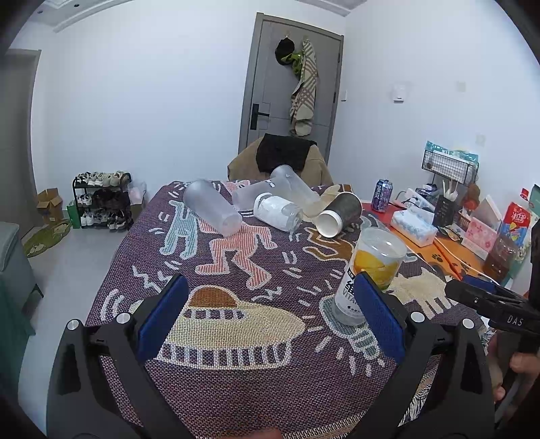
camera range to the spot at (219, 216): 420 mm
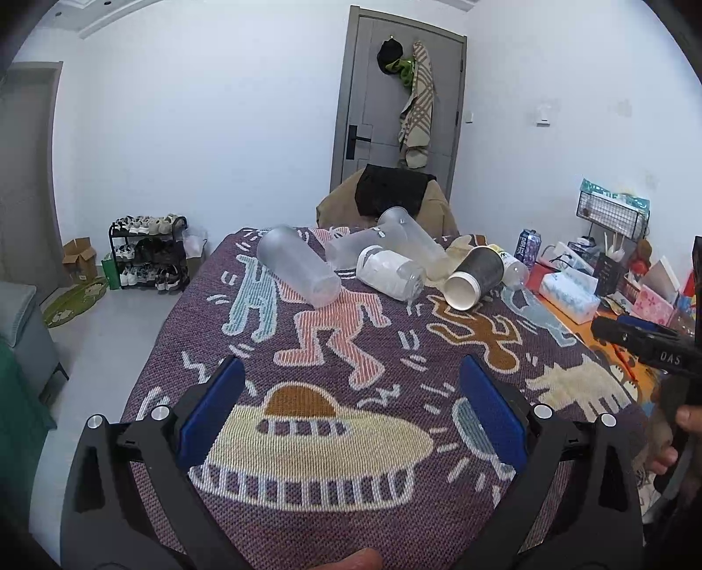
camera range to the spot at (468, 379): 103 mm
